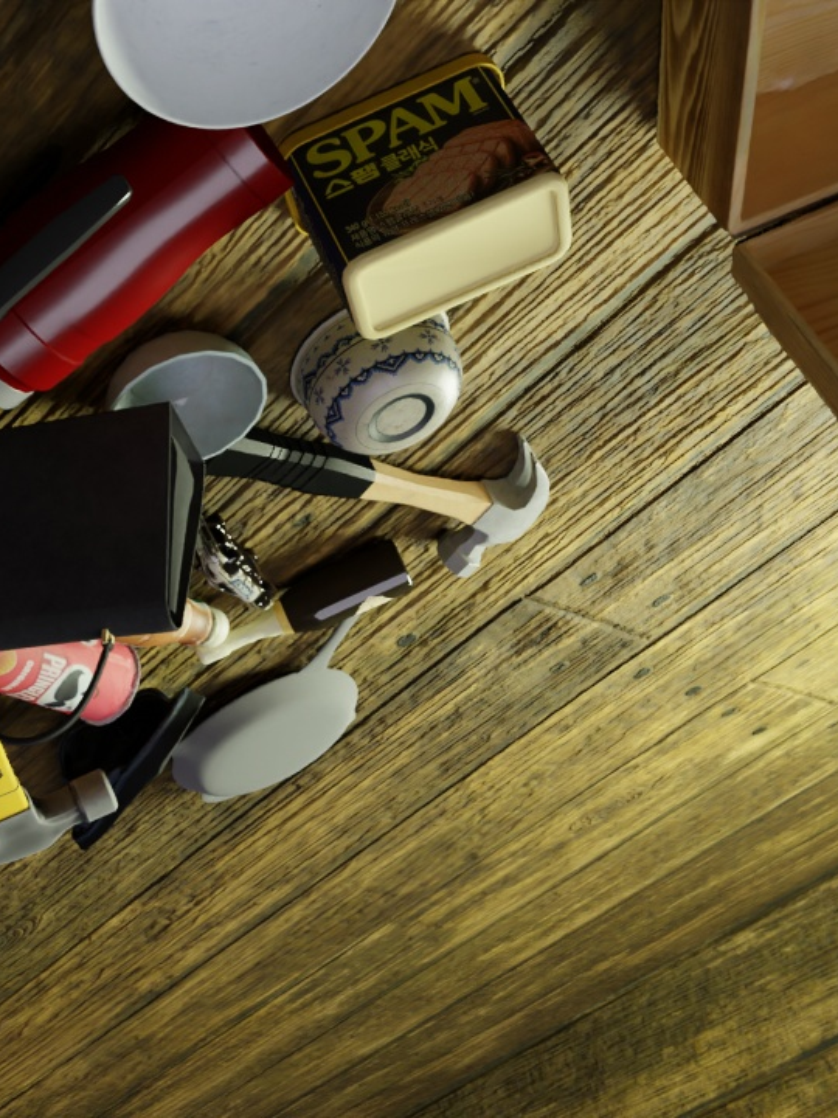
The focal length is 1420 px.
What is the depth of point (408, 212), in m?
0.752
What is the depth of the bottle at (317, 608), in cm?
116.5
